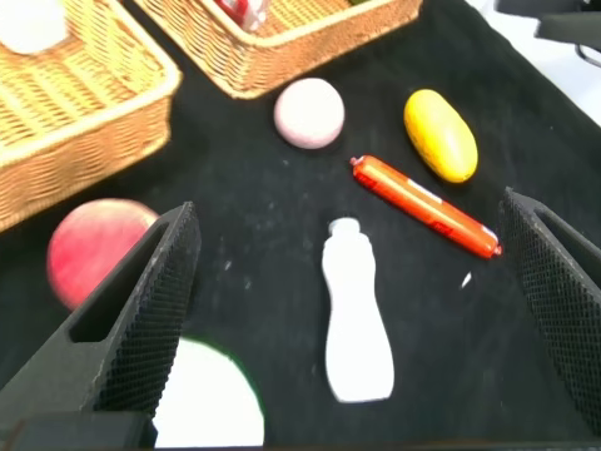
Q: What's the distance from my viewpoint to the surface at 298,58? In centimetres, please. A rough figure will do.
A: around 41 cm
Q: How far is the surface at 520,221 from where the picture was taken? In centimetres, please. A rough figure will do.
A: around 11 cm
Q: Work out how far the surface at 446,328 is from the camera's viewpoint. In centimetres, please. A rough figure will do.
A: around 35 cm
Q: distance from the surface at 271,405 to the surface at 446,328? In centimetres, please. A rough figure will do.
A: around 17 cm
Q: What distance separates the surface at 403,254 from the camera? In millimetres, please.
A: around 374 mm
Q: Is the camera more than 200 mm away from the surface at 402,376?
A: yes
